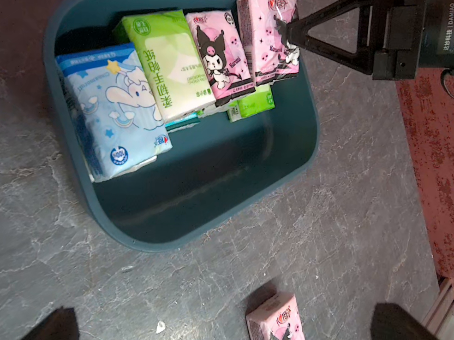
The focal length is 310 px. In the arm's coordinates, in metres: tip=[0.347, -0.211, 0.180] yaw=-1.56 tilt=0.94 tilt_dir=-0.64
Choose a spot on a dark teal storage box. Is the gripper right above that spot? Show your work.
Dark teal storage box: pixel (227, 163)
Going straight down, the gripper lands at: (74, 266)
Offset right in the picture ≈ 0.138 m
Offset up in the picture ≈ 0.085 m
Picture right, in the arm's axes = (cos(yaw), sin(yaw)) = (cos(-1.56), sin(-1.56)) = (0.011, -1.000)
Picture up, in the arm's axes = (-sin(yaw), cos(yaw)) = (1.000, 0.011)
Move = offset right × picture right + offset up × picture up = 0.138 × (0.011, -1.000) + 0.085 × (1.000, 0.011) = (0.087, -0.137) m
Goal = tip + move = (0.347, -0.211) + (0.087, -0.137) = (0.434, -0.348) m
Length of the move = √(0.087² + (-0.137)²) = 0.162 m
Lined up (within 0.02 m)? 0.162 ≥ 0.02, so no
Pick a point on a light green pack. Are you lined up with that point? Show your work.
Light green pack: pixel (160, 35)
Going straight down, the gripper lands at: (74, 266)
Offset right in the picture ≈ 0.027 m
Offset up in the picture ≈ 0.153 m
Picture right, in the arm's axes = (cos(yaw), sin(yaw)) = (cos(-1.56), sin(-1.56)) = (0.011, -1.000)
Picture up, in the arm's axes = (-sin(yaw), cos(yaw)) = (1.000, 0.011)
Move = offset right × picture right + offset up × picture up = 0.027 × (0.011, -1.000) + 0.153 × (1.000, 0.011) = (0.153, -0.025) m
Goal = tip + move = (0.347, -0.211) + (0.153, -0.025) = (0.500, -0.236) m
Length of the move = √(0.153² + (-0.025)²) = 0.155 m
Lined up (within 0.02 m)? 0.155 ≥ 0.02, so no
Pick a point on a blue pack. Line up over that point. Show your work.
Blue pack: pixel (110, 100)
Going straight down, the gripper lands at: (74, 266)
Offset right in the picture ≈ -0.006 m, ignoring height (the point only appears right of the landing spot because of the viewpoint)
Offset up in the picture ≈ 0.097 m
Picture right, in the arm's axes = (cos(yaw), sin(yaw)) = (cos(-1.56), sin(-1.56)) = (0.011, -1.000)
Picture up, in the arm's axes = (-sin(yaw), cos(yaw)) = (1.000, 0.011)
Move = offset right × picture right + offset up × picture up = -0.006 × (0.011, -1.000) + 0.097 × (1.000, 0.011) = (0.097, 0.007) m
Goal = tip + move = (0.347, -0.211) + (0.097, 0.007) = (0.444, -0.204) m
Length of the move = √(0.097² + 0.007²) = 0.097 m
Lined up before moving (within 0.02 m)? 0.097 ≥ 0.02, so no
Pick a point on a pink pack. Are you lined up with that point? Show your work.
Pink pack: pixel (273, 321)
Going straight down, the gripper lands at: (74, 266)
Offset right in the picture ≈ 0.177 m
Offset up in the picture ≈ -0.058 m
Picture right, in the arm's axes = (cos(yaw), sin(yaw)) = (cos(-1.56), sin(-1.56)) = (0.011, -1.000)
Picture up, in the arm's axes = (-sin(yaw), cos(yaw)) = (1.000, 0.011)
Move = offset right × picture right + offset up × picture up = 0.177 × (0.011, -1.000) + (-0.058) × (1.000, 0.011) = (-0.056, -0.178) m
Goal = tip + move = (0.347, -0.211) + (-0.056, -0.178) = (0.291, -0.389) m
Length of the move = √((-0.056)² + (-0.178)²) = 0.187 m
Lined up (within 0.02 m)? 0.187 ≥ 0.02, so no
